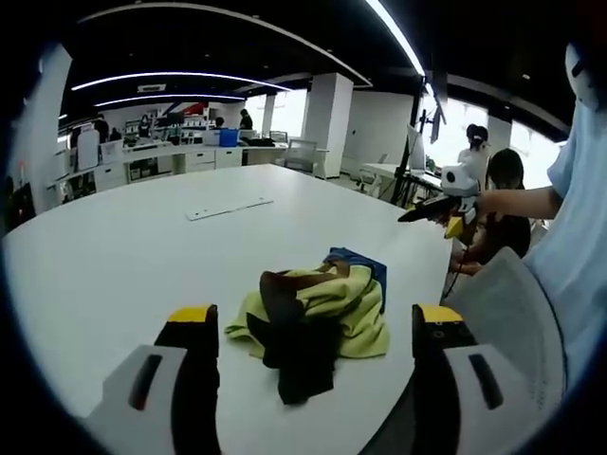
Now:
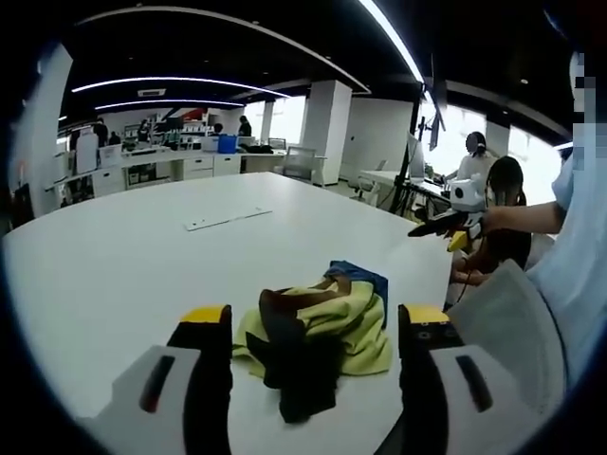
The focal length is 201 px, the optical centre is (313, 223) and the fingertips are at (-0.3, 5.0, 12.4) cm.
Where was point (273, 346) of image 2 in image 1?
[273, 327]
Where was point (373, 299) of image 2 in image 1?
[371, 283]
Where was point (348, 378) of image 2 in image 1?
[346, 361]
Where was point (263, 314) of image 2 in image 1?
[263, 295]
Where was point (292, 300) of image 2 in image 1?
[292, 282]
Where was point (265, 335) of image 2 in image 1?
[265, 315]
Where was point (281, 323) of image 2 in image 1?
[280, 304]
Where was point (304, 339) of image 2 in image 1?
[303, 320]
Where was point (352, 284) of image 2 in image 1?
[350, 268]
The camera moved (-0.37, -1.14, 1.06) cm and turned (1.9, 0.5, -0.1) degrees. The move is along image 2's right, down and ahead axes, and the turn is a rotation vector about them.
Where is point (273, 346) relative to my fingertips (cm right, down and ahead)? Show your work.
Match in image 1: (273, 327)
Lens distortion: too large to triangulate
Depth ≈ 17.2 cm
Right of the camera ≈ -4.0 cm
Down from the camera ≈ 12.5 cm
Offset = (right, down, depth) - fingertips = (-4.0, 12.5, 17.2) - (-0.3, 5.0, 12.4) = (-3.7, 7.5, 4.8) cm
Between the fingers? no
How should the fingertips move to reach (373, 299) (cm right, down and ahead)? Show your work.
Match in image 1: (371, 283)
Lens distortion: small
Without the rotation = (371, 283) rotated by (-1.9, -0.5, 0.1) degrees = (370, 290)
Shift in y = 290 - 299 = -9 px, too small to triangulate
Depth ≈ 29.5 cm
Right of the camera ≈ 9.7 cm
Down from the camera ≈ 12.2 cm
Offset = (right, down, depth) - fingertips = (9.7, 12.2, 29.5) - (-0.3, 5.0, 12.4) = (10.0, 7.2, 17.1) cm
Between the fingers? no
